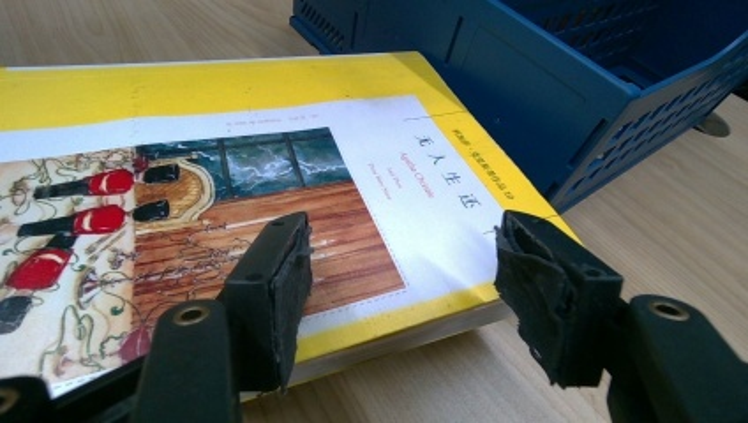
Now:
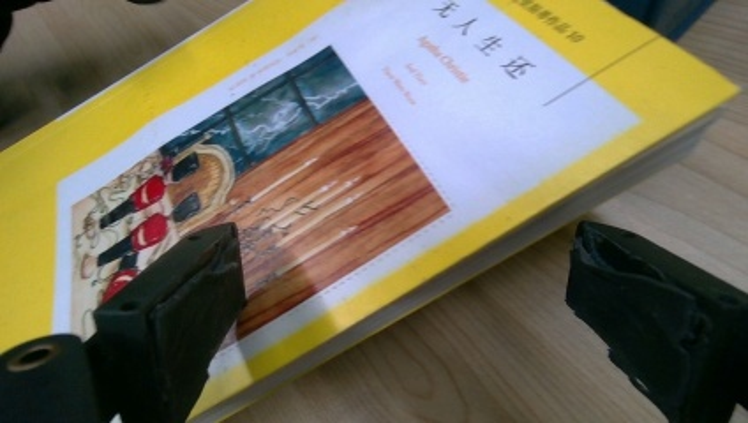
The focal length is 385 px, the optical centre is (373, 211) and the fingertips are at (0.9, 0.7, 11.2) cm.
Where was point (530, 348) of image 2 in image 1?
out of view
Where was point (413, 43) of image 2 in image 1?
[396, 154]
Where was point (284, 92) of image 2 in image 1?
[280, 149]
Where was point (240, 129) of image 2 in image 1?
[230, 163]
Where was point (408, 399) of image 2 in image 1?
out of view
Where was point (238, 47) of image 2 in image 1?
[244, 92]
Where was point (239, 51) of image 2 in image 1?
[243, 96]
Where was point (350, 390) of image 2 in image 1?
out of view
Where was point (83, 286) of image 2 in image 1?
out of view
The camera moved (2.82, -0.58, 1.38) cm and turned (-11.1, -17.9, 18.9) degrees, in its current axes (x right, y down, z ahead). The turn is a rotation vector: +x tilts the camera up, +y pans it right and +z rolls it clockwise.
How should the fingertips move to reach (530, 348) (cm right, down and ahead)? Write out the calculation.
In image 1: out of view, so can't triangulate
Depth ≈ 12.4 cm
Right of the camera = (x − centre x) × depth / focal length = (530 − 373) × 12.4 / 385 = 5.1 cm
Down from the camera = (y − centre y) × depth / focal length = (348 − 211) × 12.4 / 385 = 4.4 cm
From the fingertips = (right, down, depth) − fingertips = (5.1, 4.4, 12.4) − (0.9, 0.7, 11.2) = (4.2, 3.7, 1.2) cm
If I closed now, would that point be between the fingertips? no
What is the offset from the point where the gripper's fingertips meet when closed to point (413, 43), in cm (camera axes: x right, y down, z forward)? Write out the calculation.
In image 1: (396, 154)
Lens distortion: small
Without the rotation = (396, 154) rotated by (11.1, 17.9, -18.9) degrees = (490, 43)
Disparity in x = 490 − 413 = 77 px
Pixels from centre = 490 − 373 = 117 px
Depth = (focal length × move right − pixels from centre × move ahead) / disparity = (385 × 2.82 − 117 × 1.38) / 77 = (1085.7 − 161.46) / 77 = 924.24 / 77 = 12.0 cm
Right of the camera = (x − centre x) × depth / focal length = (413 − 373) × 12.0 / 385 = 1.2 cm
Down from the camera = (y − centre y) × depth / focal length = (43 − 211) × 12.0 / 385 = -5.2 cm
From the fingertips = (right, down, depth) − fingertips = (1.2, -5.2, 12.0) − (0.9, 0.7, 11.2) = (0.3, -5.9, 0.8) cm
If I closed now, would that point be between the fingertips? no
